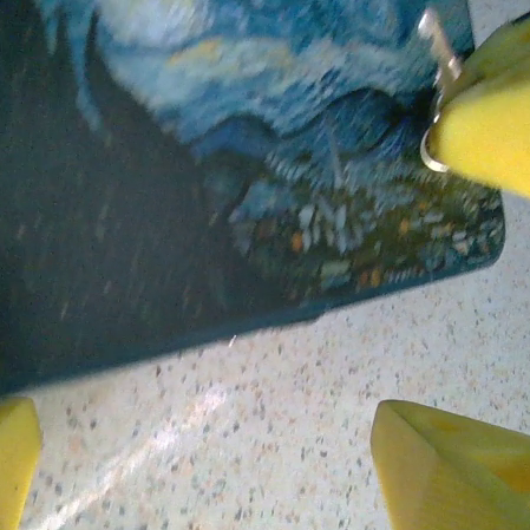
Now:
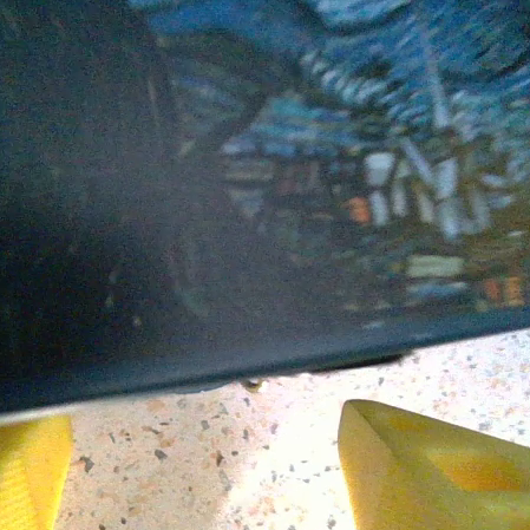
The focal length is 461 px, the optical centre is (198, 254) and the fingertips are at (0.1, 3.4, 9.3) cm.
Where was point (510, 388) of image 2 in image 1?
[374, 344]
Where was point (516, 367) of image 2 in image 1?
[380, 330]
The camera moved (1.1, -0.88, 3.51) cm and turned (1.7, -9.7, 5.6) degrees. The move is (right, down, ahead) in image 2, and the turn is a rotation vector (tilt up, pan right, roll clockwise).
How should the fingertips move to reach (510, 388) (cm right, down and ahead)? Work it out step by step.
Same point in image 1: (374, 344)
Lens distortion: small
Without the rotation = (374, 344) rotated by (-1.7, 9.7, -5.6) degrees = (482, 343)
Disparity in y = 343 - 388 = -45 px
Pixels from centre = 343 - 254 = 89 px
Depth = (focal length · move down - pixels from centre · move ahead) / disparity = (461 · (-0.88) - 89 · 3.51) / (-45) = (-405.68 - 312.39) / (-45) = -718.07 / (-45) = 16.0 cm
Right of the camera ≈ 11.0 cm
Down from the camera ≈ 4.7 cm
From the fingertips = (right, down, depth) - fingertips = (11.0, 4.7, 16.0) - (0.1, 3.4, 9.3) = (10.9, 1.3, 6.7) cm
Between the fingers? no
